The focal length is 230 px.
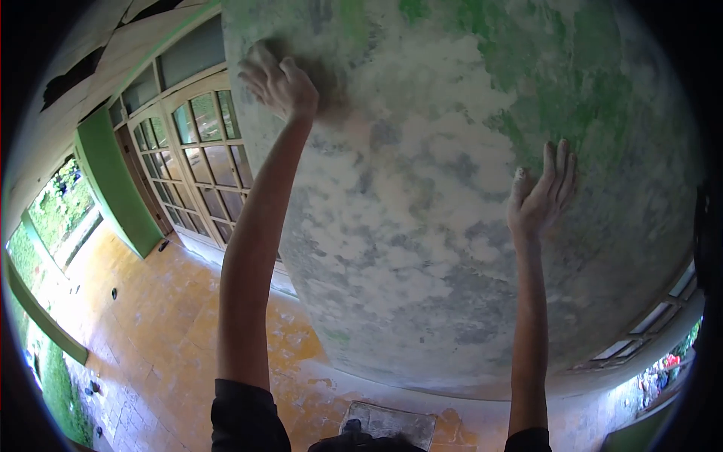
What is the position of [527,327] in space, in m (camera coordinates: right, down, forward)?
(0.268, 0.144, 0.275)

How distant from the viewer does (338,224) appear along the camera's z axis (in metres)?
0.475

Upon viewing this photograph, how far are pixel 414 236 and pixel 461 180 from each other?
145 mm

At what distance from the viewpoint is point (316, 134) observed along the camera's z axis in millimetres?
346

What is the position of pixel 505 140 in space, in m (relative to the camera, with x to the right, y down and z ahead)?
(0.201, -0.133, 0.251)

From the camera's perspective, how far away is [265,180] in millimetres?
255

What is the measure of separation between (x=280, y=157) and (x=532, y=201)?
0.349 m

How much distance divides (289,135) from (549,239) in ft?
1.537

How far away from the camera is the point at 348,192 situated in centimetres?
40.6

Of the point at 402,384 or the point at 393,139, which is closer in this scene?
the point at 393,139

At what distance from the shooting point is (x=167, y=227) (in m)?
2.792

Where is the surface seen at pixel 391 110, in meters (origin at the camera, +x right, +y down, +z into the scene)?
(0.044, -0.174, 0.282)

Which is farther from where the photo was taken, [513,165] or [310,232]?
[310,232]

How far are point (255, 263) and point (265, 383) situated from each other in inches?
5.57

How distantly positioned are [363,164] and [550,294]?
523 millimetres

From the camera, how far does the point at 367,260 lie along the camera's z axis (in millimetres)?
527

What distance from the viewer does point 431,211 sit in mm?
379

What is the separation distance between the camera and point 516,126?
0.760 ft

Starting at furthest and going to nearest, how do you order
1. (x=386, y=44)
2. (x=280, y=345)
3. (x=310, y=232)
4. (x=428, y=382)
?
1. (x=280, y=345)
2. (x=428, y=382)
3. (x=310, y=232)
4. (x=386, y=44)

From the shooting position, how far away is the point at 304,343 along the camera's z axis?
172.9cm

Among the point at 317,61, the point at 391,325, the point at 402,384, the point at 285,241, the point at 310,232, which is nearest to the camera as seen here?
the point at 317,61

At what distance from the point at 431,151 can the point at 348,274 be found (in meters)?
0.379

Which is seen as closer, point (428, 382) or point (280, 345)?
point (428, 382)
